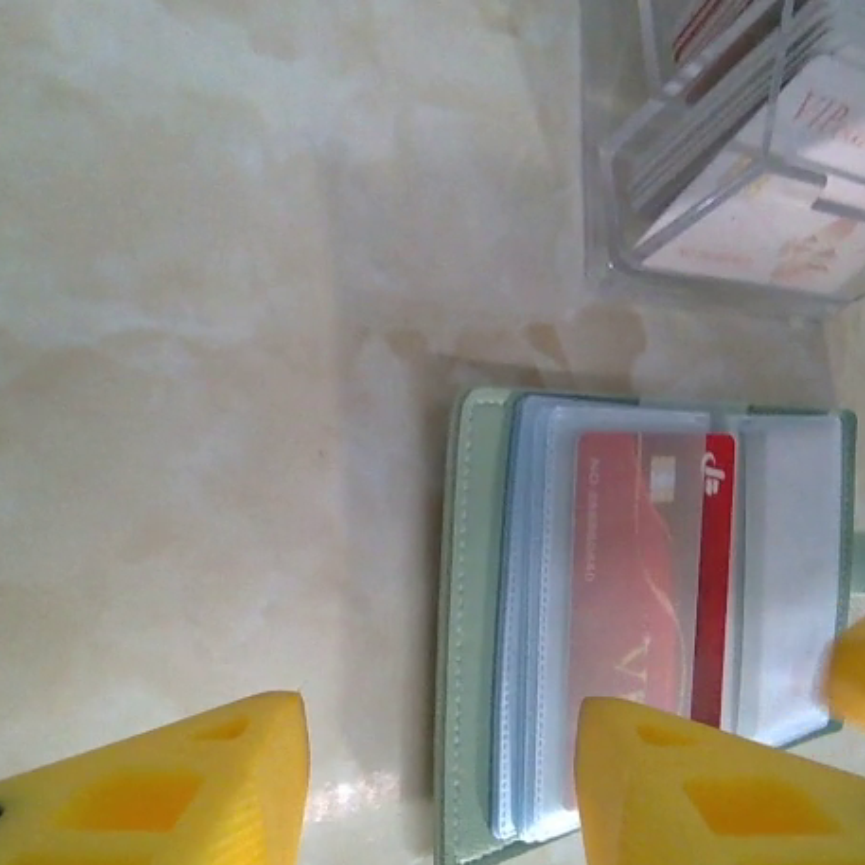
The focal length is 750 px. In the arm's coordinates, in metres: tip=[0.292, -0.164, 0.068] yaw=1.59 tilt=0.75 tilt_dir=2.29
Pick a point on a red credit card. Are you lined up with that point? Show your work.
Red credit card: pixel (720, 445)
Going straight down, the gripper lands at: (270, 642)
Gap right in the picture ≈ 0.112 m
Gap up in the picture ≈ 0.038 m
Picture right, in the arm's axes = (cos(yaw), sin(yaw)) = (cos(1.59), sin(1.59)) = (-0.019, 1.000)
Picture up, in the arm's axes = (-sin(yaw), cos(yaw)) = (-1.000, -0.019)
Move = gap right × picture right + gap up × picture up = 0.112 × (-0.019, 1.000) + 0.038 × (-1.000, -0.019) = (-0.040, 0.111) m
Goal = tip + move = (0.292, -0.164) + (-0.040, 0.111) = (0.252, -0.053) m
Length of the move = √((-0.040)² + 0.111²) = 0.118 m
Lined up (within 0.02 m)? 0.118 ≥ 0.02, so no
